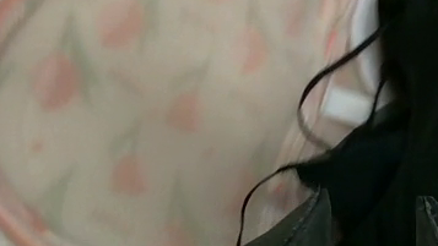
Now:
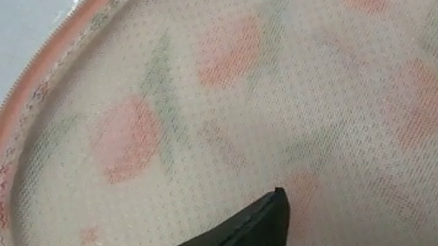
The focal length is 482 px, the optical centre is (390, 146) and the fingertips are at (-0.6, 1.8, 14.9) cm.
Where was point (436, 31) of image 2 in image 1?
[255, 11]
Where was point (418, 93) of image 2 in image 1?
[249, 45]
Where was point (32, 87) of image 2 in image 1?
out of view
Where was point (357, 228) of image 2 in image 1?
[225, 121]
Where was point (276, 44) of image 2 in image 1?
[155, 18]
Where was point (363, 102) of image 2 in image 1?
[217, 51]
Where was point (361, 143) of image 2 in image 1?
[219, 74]
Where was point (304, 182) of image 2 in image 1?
[188, 99]
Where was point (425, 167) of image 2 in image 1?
[258, 85]
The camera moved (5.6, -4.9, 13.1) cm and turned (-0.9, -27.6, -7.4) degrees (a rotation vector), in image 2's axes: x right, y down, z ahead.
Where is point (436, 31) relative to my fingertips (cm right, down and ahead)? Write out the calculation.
In image 1: (255, 11)
Lens distortion: small
Without the rotation = (255, 11) rotated by (0.9, 27.6, 7.4) degrees = (510, 3)
Parallax in x = 510 - 436 = 74 px
Pixels from centre = 510 - 390 = 120 px
Depth = (focal length × move right - pixels from centre × move ahead) / parallax = (482 × 5.6 - 120 × 13.1) / 74 = (2699.2 - 1572) / 74 = 1127.2 / 74 = 15.2 cm
Right of the camera = (x - centre x) × depth / focal length = (436 - 390) × 15.2 / 482 = 1.5 cm
Down from the camera = (y - centre y) × depth / focal length = (31 - 146) × 15.2 / 482 = -3.6 cm
Offset = (right, down, depth) - fingertips = (1.5, -3.6, 15.2) - (-0.6, 1.8, 14.9) = (2.1, -5.4, 0.3) cm
Between the fingers? no
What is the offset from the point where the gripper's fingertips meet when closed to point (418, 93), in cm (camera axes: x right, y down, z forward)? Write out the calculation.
In image 1: (249, 45)
Lens distortion: small
Without the rotation = (249, 45) rotated by (0.9, 27.6, 7.4) degrees = (500, 37)
Parallax in x = 500 - 418 = 82 px
Pixels from centre = 500 - 390 = 110 px
Depth = (focal length × move right - pixels from centre × move ahead) / parallax = (482 × 5.6 - 110 × 13.1) / 82 = (2699.2 - 1441) / 82 = 1258.2 / 82 = 15.3 cm
Right of the camera = (x - centre x) × depth / focal length = (418 - 390) × 15.3 / 482 = 0.9 cm
Down from the camera = (y - centre y) × depth / focal length = (93 - 146) × 15.3 / 482 = -1.7 cm
Offset = (right, down, depth) - fingertips = (0.9, -1.7, 15.3) - (-0.6, 1.8, 14.9) = (1.5, -3.5, 0.4) cm
Between the fingers? no
